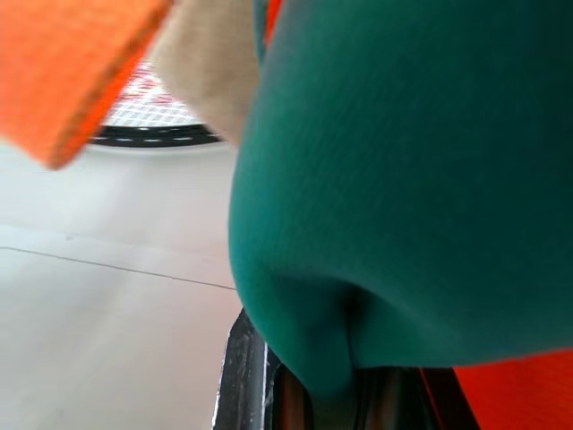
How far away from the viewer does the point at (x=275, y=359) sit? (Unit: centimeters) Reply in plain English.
Relative to the camera, the point at (x=275, y=359) sits at a depth of 6.3 centimeters.
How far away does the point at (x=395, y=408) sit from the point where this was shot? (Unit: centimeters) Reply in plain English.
From where the picture was taken, the point at (x=395, y=408) is about 6.0 centimeters away.
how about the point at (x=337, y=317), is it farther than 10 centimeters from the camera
no
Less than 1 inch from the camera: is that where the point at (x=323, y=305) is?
no
